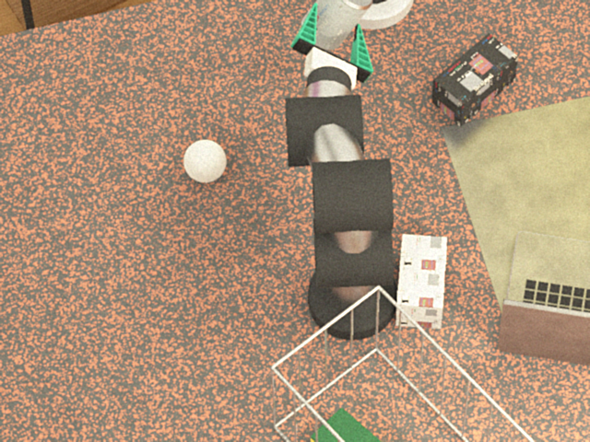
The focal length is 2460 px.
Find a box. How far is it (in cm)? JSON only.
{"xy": [421, 280], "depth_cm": 380.2}
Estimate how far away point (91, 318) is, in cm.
385.7
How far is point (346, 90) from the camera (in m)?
3.786
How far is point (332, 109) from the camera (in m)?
3.721
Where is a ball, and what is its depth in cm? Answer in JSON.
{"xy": [205, 161], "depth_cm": 392.6}
